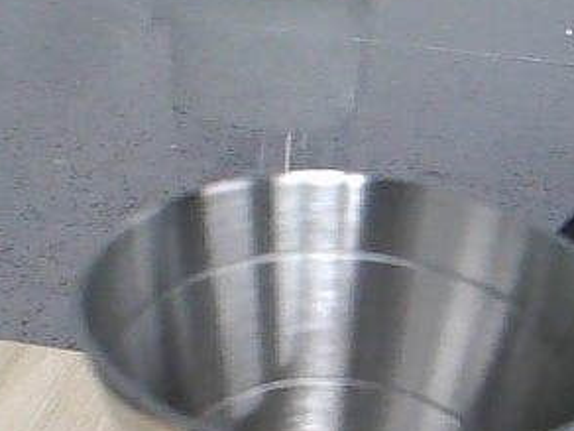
Given 5.8 cm, is point [484, 396] nearer the camera than that?
=> nope
Give the depth of point [57, 424] relative to the camera. Answer in a sentence.
=> The camera sees point [57, 424] at a depth of 28.7 cm.
Give the depth of point [555, 207] relative to the camera. Answer in a sentence.
=> The camera sees point [555, 207] at a depth of 48.8 cm.
How much distance separates the camera from point [85, 290]? Answer in a sentence.
=> Point [85, 290] appears at a camera distance of 8.3 cm.
